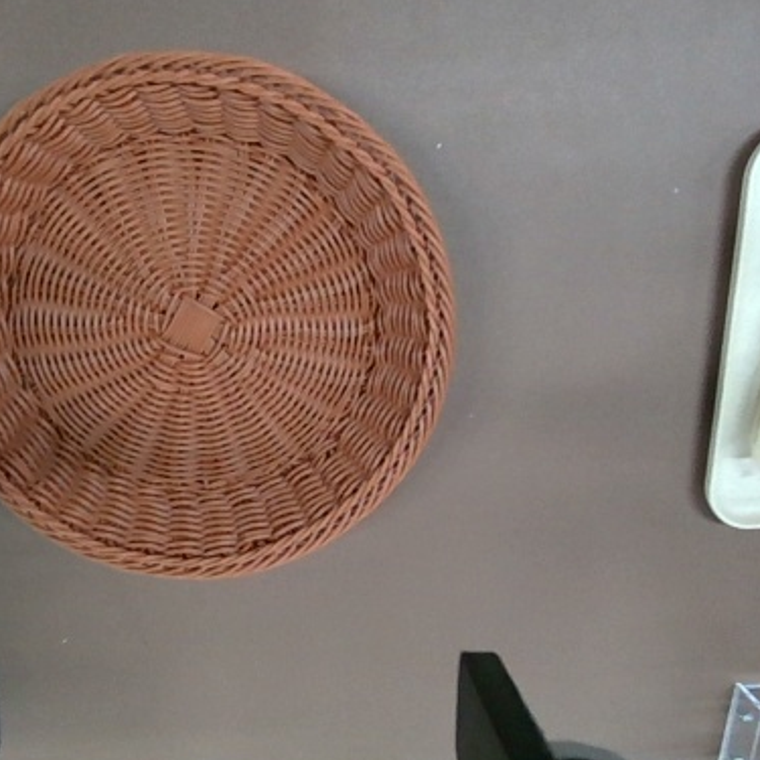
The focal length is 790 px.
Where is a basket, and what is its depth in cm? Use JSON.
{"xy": [185, 284], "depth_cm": 46.1}
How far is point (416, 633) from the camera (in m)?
0.561
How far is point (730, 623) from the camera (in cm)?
57.2
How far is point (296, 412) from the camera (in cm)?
48.9
